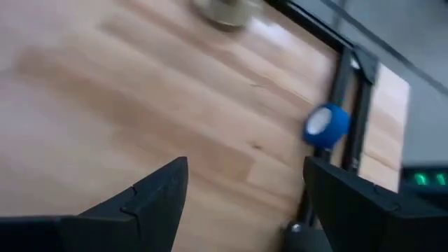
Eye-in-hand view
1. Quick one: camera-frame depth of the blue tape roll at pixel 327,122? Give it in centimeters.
Somewhere near 31.4 cm.
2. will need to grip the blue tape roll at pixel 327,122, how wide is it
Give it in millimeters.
66 mm wide.
